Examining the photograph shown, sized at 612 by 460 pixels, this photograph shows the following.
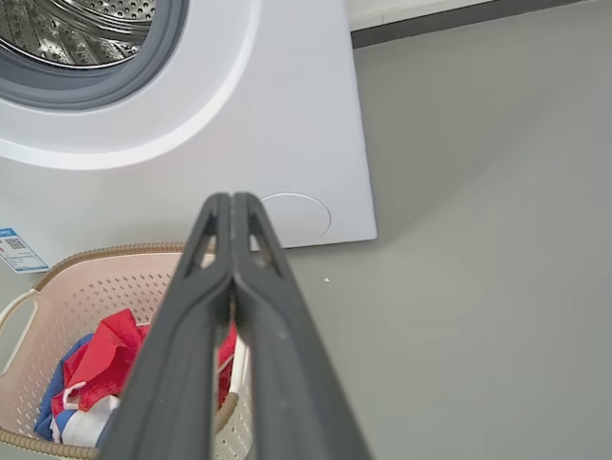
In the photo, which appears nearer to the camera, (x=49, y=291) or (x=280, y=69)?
(x=280, y=69)

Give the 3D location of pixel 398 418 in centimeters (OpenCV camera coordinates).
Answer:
(9.7, 20.7, 56.8)

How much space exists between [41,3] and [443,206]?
29.89 inches

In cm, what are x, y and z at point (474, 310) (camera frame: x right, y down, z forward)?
(20.3, 9.7, 63.6)

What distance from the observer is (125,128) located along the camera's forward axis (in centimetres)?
54.7

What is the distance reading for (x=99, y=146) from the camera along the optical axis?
56.6 centimetres

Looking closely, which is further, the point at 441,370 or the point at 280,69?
the point at 441,370

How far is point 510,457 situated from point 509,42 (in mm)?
784

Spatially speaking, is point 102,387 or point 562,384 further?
point 562,384

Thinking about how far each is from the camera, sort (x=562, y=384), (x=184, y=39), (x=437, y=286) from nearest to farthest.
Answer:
(x=184, y=39) < (x=562, y=384) < (x=437, y=286)

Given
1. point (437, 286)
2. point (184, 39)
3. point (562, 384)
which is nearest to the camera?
point (184, 39)

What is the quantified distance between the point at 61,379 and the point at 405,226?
20.64 inches

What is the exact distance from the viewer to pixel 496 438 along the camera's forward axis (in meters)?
0.54

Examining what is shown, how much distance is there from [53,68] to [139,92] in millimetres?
138

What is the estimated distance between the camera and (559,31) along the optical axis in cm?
98.0

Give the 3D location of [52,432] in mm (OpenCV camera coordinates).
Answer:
(-288, 233, 519)

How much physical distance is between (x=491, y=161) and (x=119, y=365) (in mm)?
622

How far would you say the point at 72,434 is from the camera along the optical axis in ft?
1.54

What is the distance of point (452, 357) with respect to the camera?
1.975 ft

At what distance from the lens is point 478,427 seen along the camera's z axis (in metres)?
0.55

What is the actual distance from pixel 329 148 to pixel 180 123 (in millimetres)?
178

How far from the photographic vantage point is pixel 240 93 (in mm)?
493

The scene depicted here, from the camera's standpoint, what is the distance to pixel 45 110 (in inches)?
20.77
